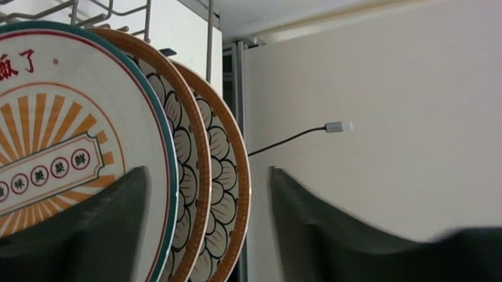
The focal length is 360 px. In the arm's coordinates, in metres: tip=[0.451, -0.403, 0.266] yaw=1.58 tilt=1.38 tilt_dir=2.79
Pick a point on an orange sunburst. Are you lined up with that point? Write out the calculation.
Orange sunburst: pixel (27, 157)
Spot straight below the gripper: (22, 193)
Error right in the image ≈ -0.001 m
Error up in the image ≈ 0.021 m
Image right, in the arm's axes = (cos(yaw), sin(yaw)) = (cos(1.58), sin(1.58)) = (-0.009, 1.000)
Image up, in the arm's axes = (-sin(yaw), cos(yaw)) = (-1.000, -0.009)
Move = error right × image right + error up × image up = -0.001 × (-0.009, 1.000) + 0.021 × (-1.000, -0.009) = (-0.021, -0.001) m
Target = tip + move = (0.451, -0.403) + (-0.021, -0.001) = (0.430, -0.404) m
Length of the move = √((-0.021)² + (-0.001)²) = 0.021 m
Lined up (within 0.02 m)? 0.021 ≥ 0.02, so no
